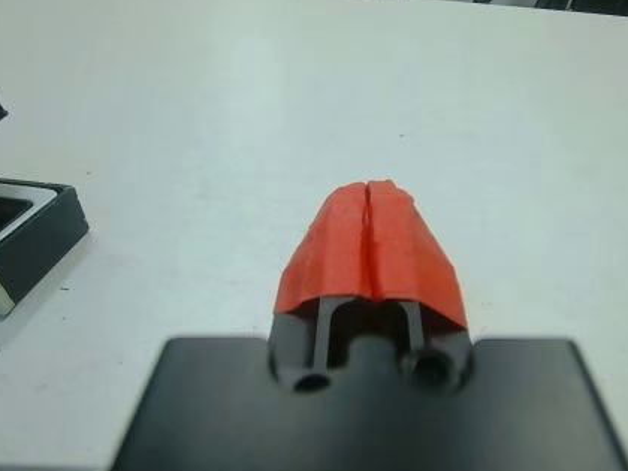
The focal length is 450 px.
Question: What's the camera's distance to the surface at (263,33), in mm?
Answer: 418

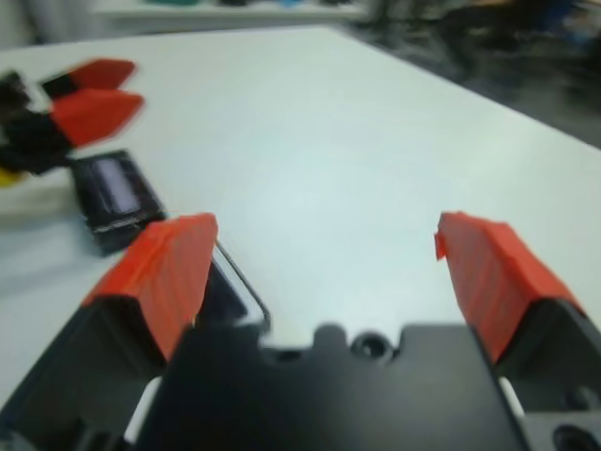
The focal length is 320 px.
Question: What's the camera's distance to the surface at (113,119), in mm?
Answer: 233

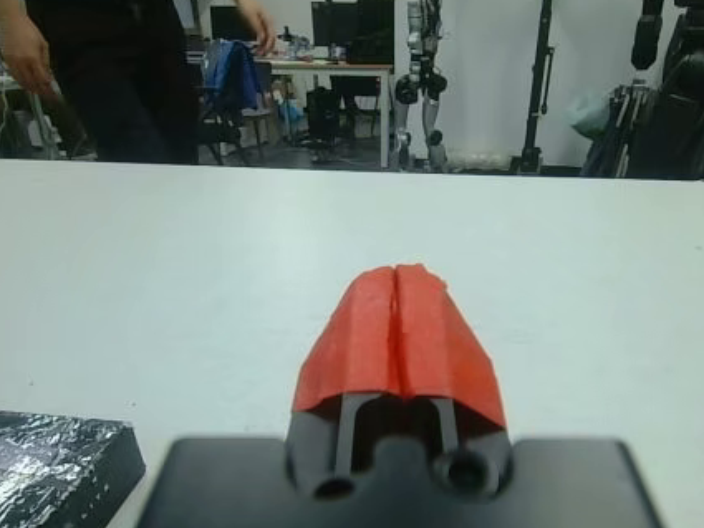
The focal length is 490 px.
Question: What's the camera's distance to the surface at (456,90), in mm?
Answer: 2676

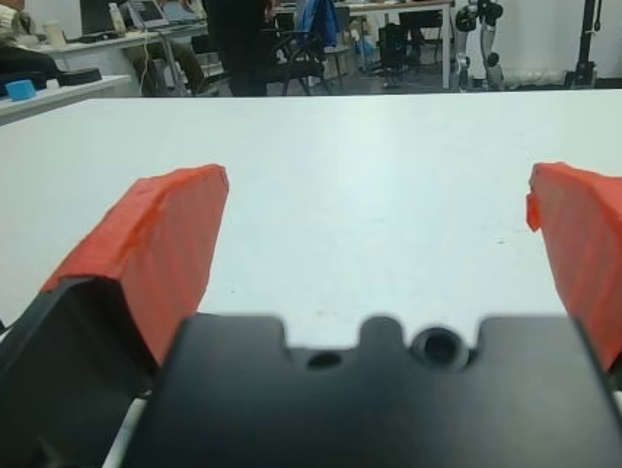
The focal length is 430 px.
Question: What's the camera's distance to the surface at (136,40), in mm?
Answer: 2337

